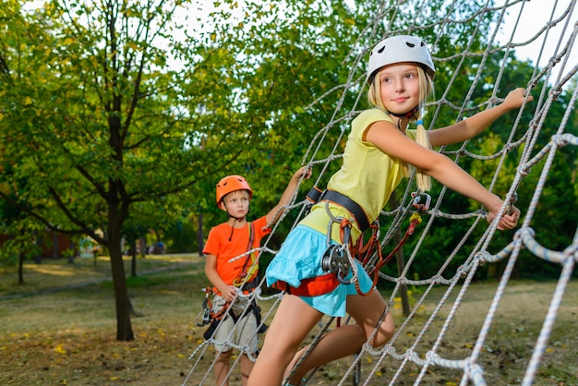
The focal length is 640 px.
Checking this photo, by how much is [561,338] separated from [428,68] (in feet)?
15.7

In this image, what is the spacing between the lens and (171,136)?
7.45 m

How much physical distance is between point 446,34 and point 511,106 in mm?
5274

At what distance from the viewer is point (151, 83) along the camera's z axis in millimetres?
7316

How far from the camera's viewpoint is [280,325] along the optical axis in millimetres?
2211

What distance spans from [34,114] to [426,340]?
4.44 m

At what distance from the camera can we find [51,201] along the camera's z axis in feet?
28.9

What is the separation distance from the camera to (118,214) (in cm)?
750

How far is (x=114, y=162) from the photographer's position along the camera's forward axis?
6.46 meters

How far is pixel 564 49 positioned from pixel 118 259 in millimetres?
6080

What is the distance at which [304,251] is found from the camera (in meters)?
2.24

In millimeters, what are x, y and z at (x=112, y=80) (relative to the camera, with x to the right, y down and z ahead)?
(-1796, -1140, 6516)

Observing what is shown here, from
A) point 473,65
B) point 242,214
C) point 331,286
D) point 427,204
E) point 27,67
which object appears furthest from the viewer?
point 473,65

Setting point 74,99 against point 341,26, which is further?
point 341,26

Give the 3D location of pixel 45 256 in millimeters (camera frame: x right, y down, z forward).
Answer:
(-9731, 2530, 25656)

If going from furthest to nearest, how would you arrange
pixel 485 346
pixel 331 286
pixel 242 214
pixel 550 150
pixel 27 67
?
pixel 27 67, pixel 485 346, pixel 242 214, pixel 331 286, pixel 550 150

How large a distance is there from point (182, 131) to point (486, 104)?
14.2 feet

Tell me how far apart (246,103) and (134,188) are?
1743 millimetres

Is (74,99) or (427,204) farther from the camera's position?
(74,99)

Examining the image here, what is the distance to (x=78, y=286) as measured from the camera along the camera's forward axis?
15820 mm

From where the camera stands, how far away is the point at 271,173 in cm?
798

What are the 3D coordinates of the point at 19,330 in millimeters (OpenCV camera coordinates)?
(-3776, 1924, 9000)
